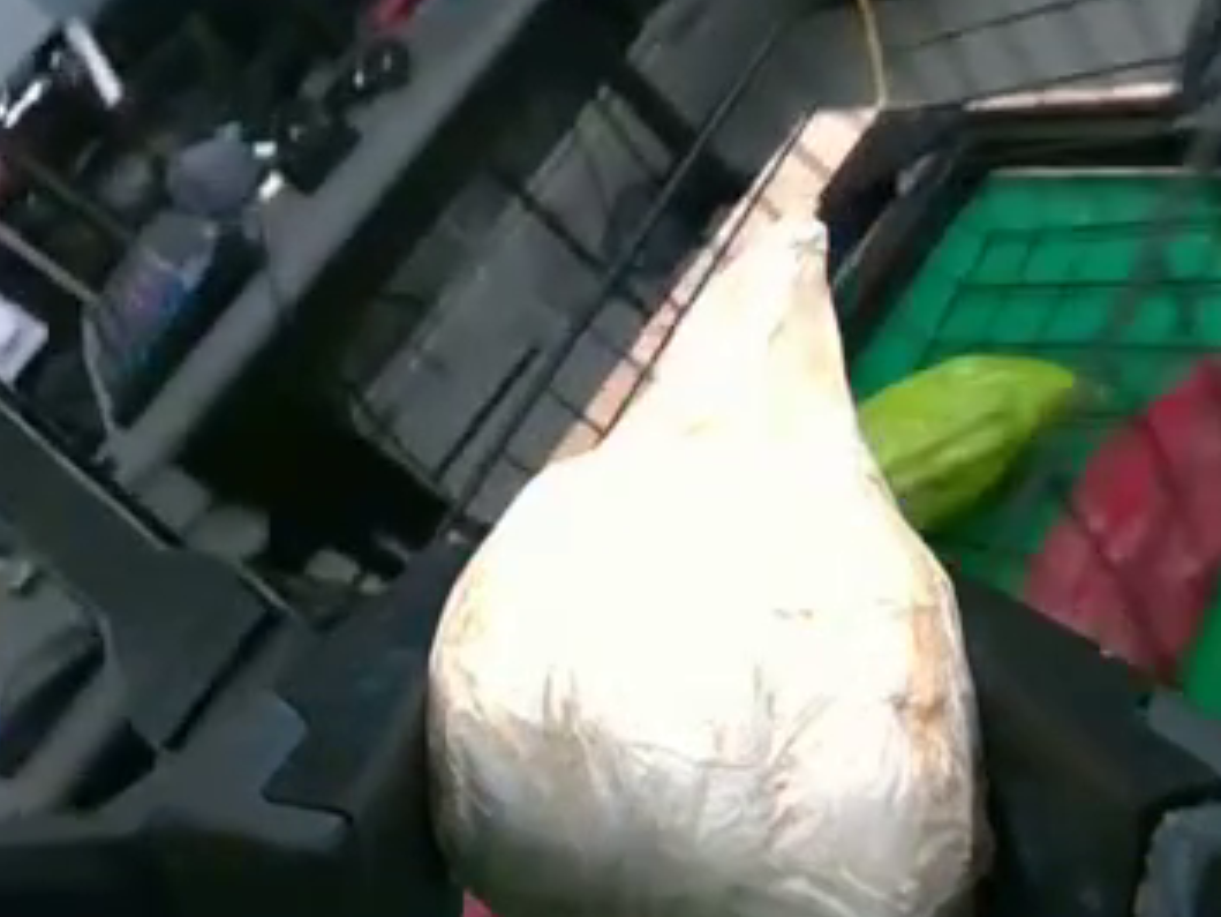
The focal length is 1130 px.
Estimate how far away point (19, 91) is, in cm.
286.0
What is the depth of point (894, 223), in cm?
52.2
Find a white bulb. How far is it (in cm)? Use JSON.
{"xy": [703, 686], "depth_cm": 7.8}
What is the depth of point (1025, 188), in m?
0.49
